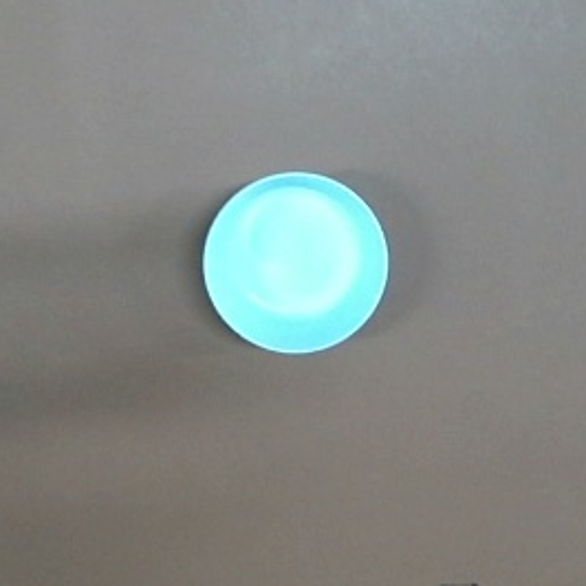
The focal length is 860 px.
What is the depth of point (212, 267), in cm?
58.0
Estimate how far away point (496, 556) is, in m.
0.65
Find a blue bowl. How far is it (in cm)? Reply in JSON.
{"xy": [296, 245], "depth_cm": 58.9}
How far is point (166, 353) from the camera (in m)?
0.62
